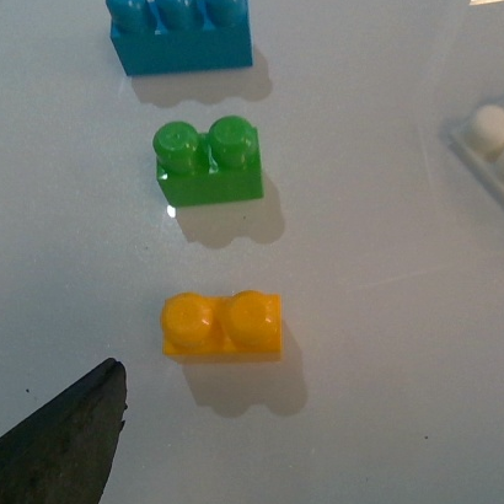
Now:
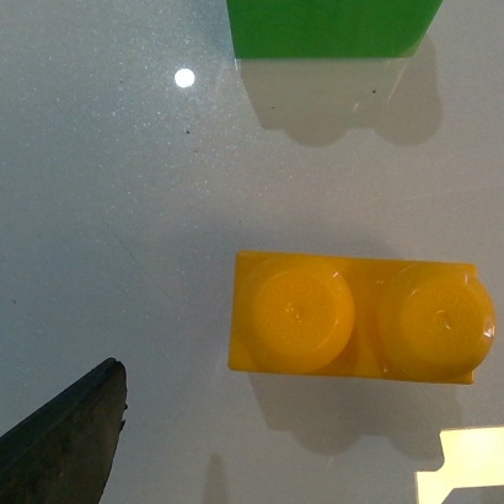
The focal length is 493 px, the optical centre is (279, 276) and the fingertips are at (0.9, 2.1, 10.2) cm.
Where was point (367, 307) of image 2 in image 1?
[224, 315]
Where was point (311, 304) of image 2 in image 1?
[191, 311]
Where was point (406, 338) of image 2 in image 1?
[233, 323]
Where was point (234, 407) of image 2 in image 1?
[178, 395]
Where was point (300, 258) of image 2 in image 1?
[188, 294]
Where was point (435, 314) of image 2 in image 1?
[244, 311]
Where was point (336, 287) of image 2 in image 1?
[202, 303]
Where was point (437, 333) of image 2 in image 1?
[245, 320]
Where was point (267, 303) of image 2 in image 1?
[172, 313]
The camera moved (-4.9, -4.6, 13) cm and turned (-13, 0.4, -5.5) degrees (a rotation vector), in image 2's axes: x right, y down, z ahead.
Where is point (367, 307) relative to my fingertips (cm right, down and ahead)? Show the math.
In image 1: (224, 315)
Lens distortion: small
With the camera's turn undone = (224, 315) rotated by (13, -0.4, 5.5) degrees = (222, 197)
Disparity in x = 222 - 367 = -145 px
Pixels from centre = 222 - 279 = -57 px
Depth = (focal length * move right - pixels from centre * move ahead) / disparity = (493 * (-4.9) - (-57) * 13) / (-145) = (-2415.7 - (-741)) / (-145) = -1674.7 / (-145) = 11.5 cm
Right of the camera = (x - centre x) * depth / focal length = (367 - 279) * 11.5 / 493 = 2.1 cm
Down from the camera = (y - centre y) * depth / focal length = (307 - 276) * 11.5 / 493 = 0.7 cm
Offset = (right, down, depth) - fingertips = (2.1, 0.7, 11.5) - (0.9, 2.1, 10.2) = (1.2, -1.4, 1.3) cm
If I closed now, would that point be between the fingertips? no
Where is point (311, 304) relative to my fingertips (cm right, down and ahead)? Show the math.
In image 1: (191, 311)
Lens distortion: small
With the camera's turn undone = (191, 311) rotated by (13, -0.4, 5.5) degrees = (189, 190)
Disparity in x = 189 - 311 = -122 px
Pixels from centre = 189 - 279 = -90 px
Depth = (focal length * move right - pixels from centre * move ahead) / disparity = (493 * (-4.9) - (-90) * 13) / (-122) = (-2415.7 - (-1170)) / (-122) = -1245.7 / (-122) = 10.2 cm
Right of the camera = (x - centre x) * depth / focal length = (311 - 279) * 10.2 / 493 = 0.7 cm
Down from the camera = (y - centre y) * depth / focal length = (304 - 276) * 10.2 / 493 = 0.6 cm
Offset = (right, down, depth) - fingertips = (0.7, 0.6, 10.2) - (0.9, 2.1, 10.2) = (-0.2, -1.5, 0.0) cm
If I closed now, would that point be between the fingertips? maybe
